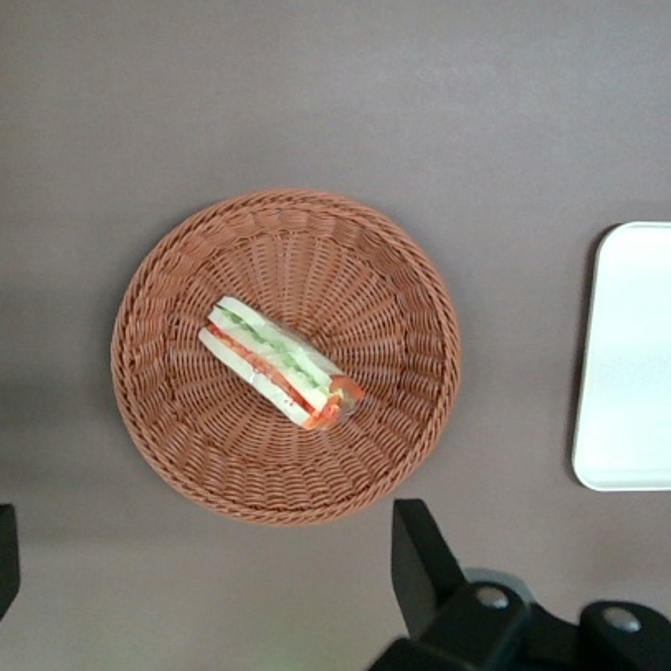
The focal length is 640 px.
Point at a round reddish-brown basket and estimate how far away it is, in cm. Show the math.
Location: (321, 263)
Edges: (113, 356), (458, 356)
Apparent size = 458 - 113 = 345 px
Actual size ≈ 29.1 cm
Depth = focal length * actual size / apparent size = 640 * 29.1 / 345 = 54.0 cm
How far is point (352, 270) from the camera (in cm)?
57.1
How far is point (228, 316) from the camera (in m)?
0.546
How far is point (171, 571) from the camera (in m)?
0.638
